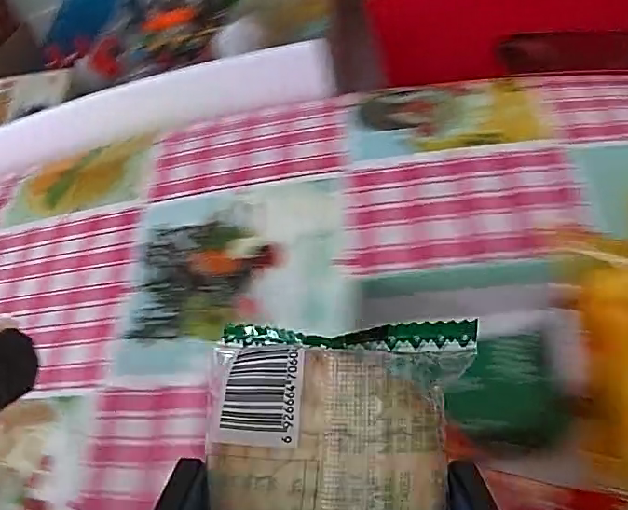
Quick one: depth of the spot at pixel [132, 388]? I need it in centimetres. Just the number.

26.4

what is distance of the spot at pixel [57, 332] to the camera
I need it in centimetres. Just the number.

30.0

Which of these two is further from the camera: the spot at pixel [502, 420], the spot at pixel [73, 283]?

spot at pixel [73, 283]

Depth of the spot at pixel [593, 272] from the viewer? I need it in centimetres. Just the number.

18.1

Looking at this photo, would you say the spot at pixel [264, 178] is nearer to the camera than the spot at pixel [489, 446]?

no

